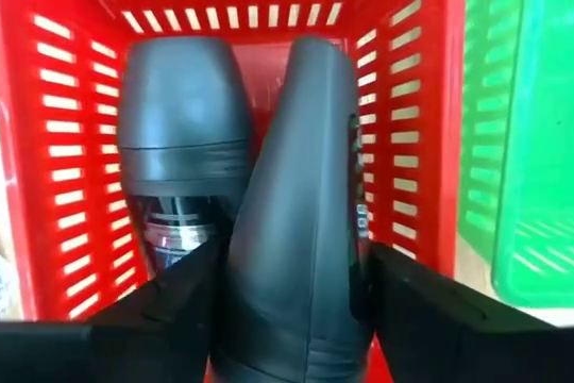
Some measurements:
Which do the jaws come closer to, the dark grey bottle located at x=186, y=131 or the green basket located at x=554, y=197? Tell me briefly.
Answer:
The dark grey bottle.
